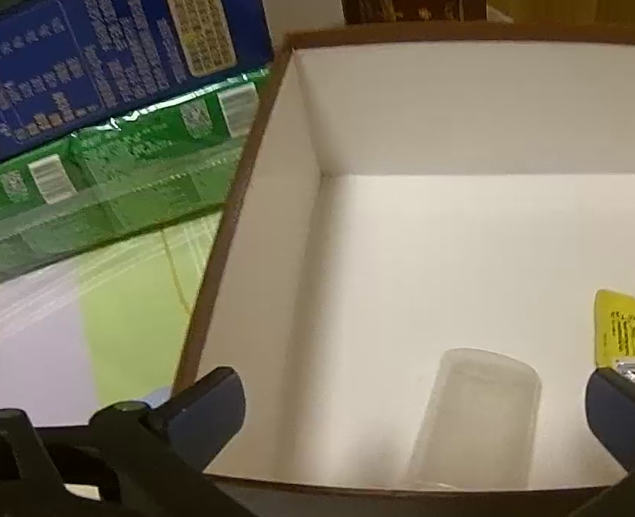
depth of the spot at pixel (574, 385)
Use cm. Reply in plain English. The spot at pixel (574, 385) sits about 26.8 cm away.
From where this photo was taken, how far away is the green pack at (74, 192)? Use cm. Reply in plain English. 34.4 cm.
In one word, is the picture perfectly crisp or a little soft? Soft
The big open box at (305, 116) — depth? Use cm. Reply in plain English. Around 34.3 cm.
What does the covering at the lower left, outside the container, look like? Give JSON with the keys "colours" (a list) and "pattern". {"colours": ["light green", "pale purple", "white"], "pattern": "blocks of colour with thin pale lines"}
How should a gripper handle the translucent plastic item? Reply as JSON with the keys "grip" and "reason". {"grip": "gentle, by its sides", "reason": "it looks like thin plastic that could bend or crush"}
How far into the scene is the blue carton at (68, 62), counting from the camera? Use cm. Reply in plain English. Somewhere near 28.7 cm.
